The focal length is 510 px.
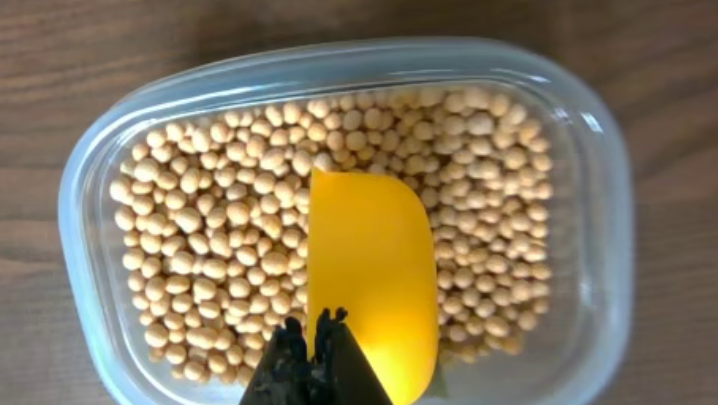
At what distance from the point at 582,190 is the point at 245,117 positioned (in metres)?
0.102

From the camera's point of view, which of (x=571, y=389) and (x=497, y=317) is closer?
(x=571, y=389)

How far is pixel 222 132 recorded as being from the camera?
0.160 meters

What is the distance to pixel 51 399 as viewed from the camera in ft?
0.811

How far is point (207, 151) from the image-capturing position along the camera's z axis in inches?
6.34

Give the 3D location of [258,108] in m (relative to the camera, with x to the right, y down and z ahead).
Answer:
(-0.032, -0.030, 0.161)

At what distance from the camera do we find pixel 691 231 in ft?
0.743

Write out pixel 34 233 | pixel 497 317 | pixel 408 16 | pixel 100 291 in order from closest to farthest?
pixel 100 291 < pixel 497 317 < pixel 408 16 < pixel 34 233

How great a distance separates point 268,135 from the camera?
0.542ft

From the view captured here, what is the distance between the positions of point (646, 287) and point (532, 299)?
8.1 centimetres

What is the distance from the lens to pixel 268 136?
0.166 meters

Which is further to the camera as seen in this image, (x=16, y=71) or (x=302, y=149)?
(x=16, y=71)

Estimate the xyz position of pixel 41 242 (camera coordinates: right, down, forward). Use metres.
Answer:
(-0.149, 0.019, 0.224)

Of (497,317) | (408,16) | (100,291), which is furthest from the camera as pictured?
(408,16)

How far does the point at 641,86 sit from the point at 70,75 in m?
0.232

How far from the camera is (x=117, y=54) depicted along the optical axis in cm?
20.3

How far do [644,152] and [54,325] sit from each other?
27.4 centimetres

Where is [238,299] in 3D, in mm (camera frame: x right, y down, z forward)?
(-42, 33, 174)

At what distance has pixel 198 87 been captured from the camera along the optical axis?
0.141 metres

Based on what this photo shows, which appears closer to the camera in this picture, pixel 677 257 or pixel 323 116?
pixel 323 116

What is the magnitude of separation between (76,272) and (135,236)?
0.022 m

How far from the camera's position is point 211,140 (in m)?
0.160

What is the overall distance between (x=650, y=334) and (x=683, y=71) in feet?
0.363
